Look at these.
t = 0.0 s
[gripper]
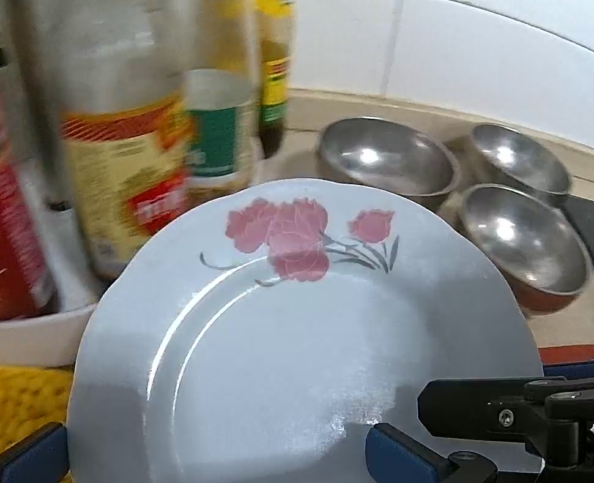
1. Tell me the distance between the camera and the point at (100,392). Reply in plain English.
Roughly 0.123 m.
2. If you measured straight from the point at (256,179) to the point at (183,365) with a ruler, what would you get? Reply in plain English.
Roughly 0.187 m.
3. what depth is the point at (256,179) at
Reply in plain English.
About 0.303 m from the camera.
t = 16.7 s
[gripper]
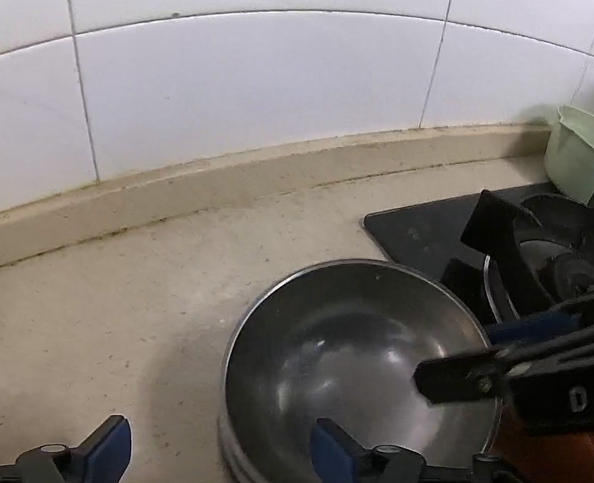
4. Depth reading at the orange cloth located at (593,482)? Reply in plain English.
0.205 m from the camera.
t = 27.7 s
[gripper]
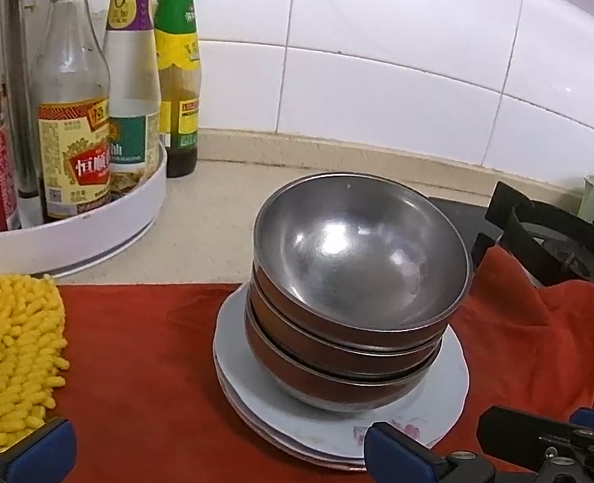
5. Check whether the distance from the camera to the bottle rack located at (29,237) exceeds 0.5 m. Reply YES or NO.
NO.
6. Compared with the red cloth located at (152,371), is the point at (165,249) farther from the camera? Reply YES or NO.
YES.
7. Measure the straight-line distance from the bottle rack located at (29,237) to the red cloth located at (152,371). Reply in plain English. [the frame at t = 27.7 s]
My estimate is 0.149 m.
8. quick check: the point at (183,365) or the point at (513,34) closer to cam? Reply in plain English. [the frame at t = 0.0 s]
The point at (183,365) is nearer the lens.
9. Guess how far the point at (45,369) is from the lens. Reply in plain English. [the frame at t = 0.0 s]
It's about 0.218 m away.
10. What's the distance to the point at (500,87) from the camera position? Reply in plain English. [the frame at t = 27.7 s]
Roughly 0.617 m.
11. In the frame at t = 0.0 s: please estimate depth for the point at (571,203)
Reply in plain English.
I'd say 0.454 m.
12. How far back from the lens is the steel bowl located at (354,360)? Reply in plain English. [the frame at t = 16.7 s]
Somewhere near 0.169 m.
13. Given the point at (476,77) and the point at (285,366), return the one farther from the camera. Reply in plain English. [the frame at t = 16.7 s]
The point at (476,77) is deeper.
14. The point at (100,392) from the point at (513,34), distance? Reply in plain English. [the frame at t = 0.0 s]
Roughly 0.494 m in a straight line.
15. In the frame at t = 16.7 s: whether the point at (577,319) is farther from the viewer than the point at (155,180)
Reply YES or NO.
NO.
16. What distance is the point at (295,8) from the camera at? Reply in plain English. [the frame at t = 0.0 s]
It's 0.397 m away.
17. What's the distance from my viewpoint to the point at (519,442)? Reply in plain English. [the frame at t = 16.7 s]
Estimated at 0.240 m.
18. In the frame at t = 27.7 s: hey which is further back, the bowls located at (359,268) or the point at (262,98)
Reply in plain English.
It would be the point at (262,98).
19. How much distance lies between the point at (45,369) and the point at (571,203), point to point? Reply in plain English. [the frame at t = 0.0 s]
Best guess: 0.524 m.
